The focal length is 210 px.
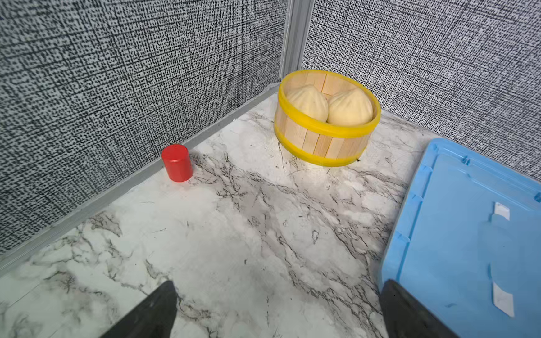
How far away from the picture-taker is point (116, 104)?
0.892ft

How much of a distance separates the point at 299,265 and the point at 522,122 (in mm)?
488

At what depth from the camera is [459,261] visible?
233 millimetres

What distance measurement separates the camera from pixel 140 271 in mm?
201

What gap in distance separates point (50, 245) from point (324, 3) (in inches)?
22.81

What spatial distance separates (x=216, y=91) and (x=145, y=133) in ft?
0.485

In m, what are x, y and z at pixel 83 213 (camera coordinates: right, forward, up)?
(-0.251, 0.288, -0.056)

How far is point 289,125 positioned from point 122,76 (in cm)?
21.9

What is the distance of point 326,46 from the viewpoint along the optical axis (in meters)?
0.496

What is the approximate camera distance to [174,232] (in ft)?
0.748

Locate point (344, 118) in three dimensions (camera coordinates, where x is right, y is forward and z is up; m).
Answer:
(0.112, 0.311, 0.071)

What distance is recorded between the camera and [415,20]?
386 mm

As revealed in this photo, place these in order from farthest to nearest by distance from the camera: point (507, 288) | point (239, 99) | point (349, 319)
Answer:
point (239, 99)
point (507, 288)
point (349, 319)

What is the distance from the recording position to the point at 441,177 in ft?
1.055

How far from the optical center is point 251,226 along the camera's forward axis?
242 mm

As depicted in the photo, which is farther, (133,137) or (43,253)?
(133,137)

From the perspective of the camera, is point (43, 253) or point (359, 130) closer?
point (43, 253)

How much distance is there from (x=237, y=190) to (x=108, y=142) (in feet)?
0.598

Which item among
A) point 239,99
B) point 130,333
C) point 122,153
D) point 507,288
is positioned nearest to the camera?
point 130,333

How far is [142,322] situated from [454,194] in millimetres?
391

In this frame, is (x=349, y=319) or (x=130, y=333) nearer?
(x=130, y=333)

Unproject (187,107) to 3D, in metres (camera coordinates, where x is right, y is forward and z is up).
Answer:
(-0.142, 0.367, 0.099)

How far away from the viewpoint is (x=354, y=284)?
0.212 m
